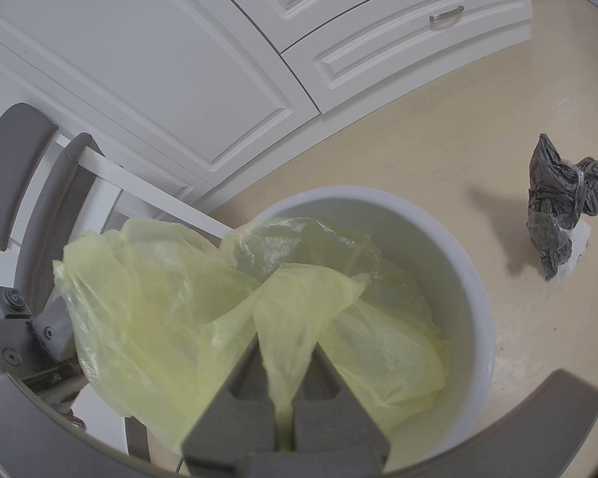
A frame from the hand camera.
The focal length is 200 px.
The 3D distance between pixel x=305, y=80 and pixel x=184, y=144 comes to 0.350 m.
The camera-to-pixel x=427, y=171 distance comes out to 0.343 m.
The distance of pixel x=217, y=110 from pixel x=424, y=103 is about 0.504 m.
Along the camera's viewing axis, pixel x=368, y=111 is 0.460 m out.
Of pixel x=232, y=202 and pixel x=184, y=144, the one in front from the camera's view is pixel x=184, y=144.
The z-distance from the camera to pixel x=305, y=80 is 0.364 m.
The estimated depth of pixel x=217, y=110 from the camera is 0.388 m.
